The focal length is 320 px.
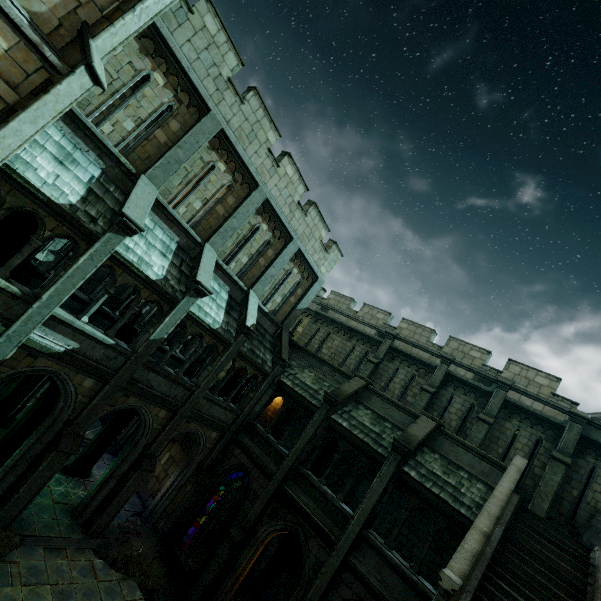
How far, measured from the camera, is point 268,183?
13946 mm

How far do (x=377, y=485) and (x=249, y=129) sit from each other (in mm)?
14174

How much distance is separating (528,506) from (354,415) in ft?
24.4

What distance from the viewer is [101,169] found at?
9.87 metres

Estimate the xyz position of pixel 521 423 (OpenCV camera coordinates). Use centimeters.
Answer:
(1011, 564, 1448)

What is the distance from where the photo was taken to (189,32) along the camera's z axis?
10.3 meters

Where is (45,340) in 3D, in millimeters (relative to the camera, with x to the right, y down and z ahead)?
(-7198, 1139, 9042)

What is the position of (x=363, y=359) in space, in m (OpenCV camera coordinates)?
(3.99, 3.76, 20.19)

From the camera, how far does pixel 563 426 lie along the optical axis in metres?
13.6

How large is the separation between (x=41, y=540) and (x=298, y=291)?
13.8m

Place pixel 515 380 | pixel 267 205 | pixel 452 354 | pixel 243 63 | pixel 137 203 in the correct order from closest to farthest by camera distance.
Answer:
pixel 137 203
pixel 243 63
pixel 267 205
pixel 515 380
pixel 452 354

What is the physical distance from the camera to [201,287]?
37.4 ft

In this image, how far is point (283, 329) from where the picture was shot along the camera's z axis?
17.1 m

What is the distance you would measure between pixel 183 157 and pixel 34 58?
4.95 metres

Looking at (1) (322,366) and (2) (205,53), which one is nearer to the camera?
(2) (205,53)

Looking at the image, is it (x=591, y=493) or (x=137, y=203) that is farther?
(x=591, y=493)

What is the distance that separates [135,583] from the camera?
36.6 ft

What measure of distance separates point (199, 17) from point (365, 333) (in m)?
16.8

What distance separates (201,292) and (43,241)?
4597 mm

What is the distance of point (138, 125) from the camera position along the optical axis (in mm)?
10254

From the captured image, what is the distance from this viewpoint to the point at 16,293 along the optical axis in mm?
8266

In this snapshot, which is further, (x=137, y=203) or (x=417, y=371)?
(x=417, y=371)

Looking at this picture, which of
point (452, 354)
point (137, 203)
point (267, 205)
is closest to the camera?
point (137, 203)
